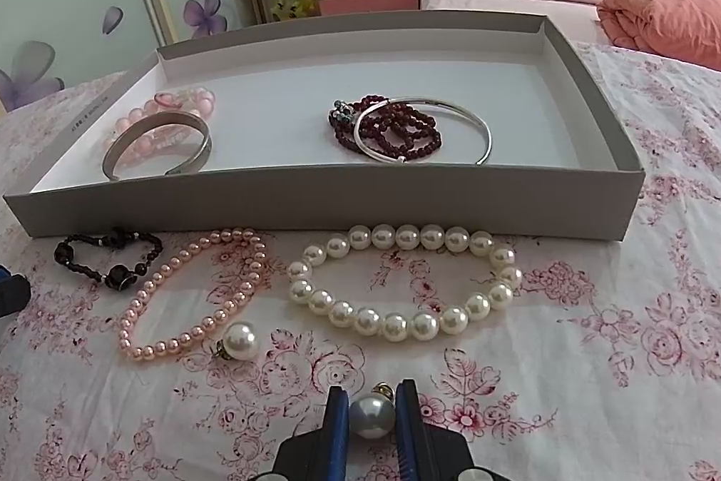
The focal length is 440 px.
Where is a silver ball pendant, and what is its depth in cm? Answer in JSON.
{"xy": [371, 412], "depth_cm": 11.8}
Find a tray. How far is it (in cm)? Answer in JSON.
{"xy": [565, 171], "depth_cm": 13.5}
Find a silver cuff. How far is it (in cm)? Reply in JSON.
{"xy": [157, 120], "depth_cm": 23.7}
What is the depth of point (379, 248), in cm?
17.0
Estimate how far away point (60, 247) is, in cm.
18.8
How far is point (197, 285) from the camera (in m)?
0.17
